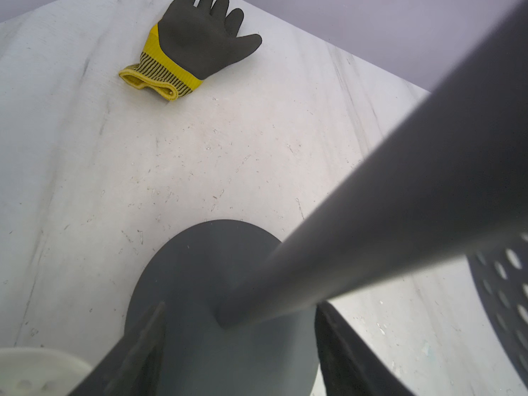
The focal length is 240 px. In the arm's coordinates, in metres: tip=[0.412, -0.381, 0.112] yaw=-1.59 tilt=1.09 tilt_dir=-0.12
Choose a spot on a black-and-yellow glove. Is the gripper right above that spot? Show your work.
Black-and-yellow glove: at (194, 43)
Spot straight below the gripper: (220, 334)
Gap right in the image: about -0.054 m
Gap up in the image: about 0.286 m
Image right, in the arm's axes = (cos(yaw), sin(yaw)) = (cos(-1.59), sin(-1.59)) = (-0.019, -1.000)
Image up, in the arm's axes = (-sin(yaw), cos(yaw)) = (1.000, -0.019)
Move = gap right * image right + gap up * image up = -0.054 * (-0.019, -1.000) + 0.286 * (1.000, -0.019) = (0.287, 0.049) m
Target = tip + move = (0.412, -0.381) + (0.287, 0.049) = (0.699, -0.332) m
Length of the move = sqrt(0.287^2 + 0.049^2) = 0.291 m
Lined up (within 0.02 m)? 0.291 >= 0.02, so no
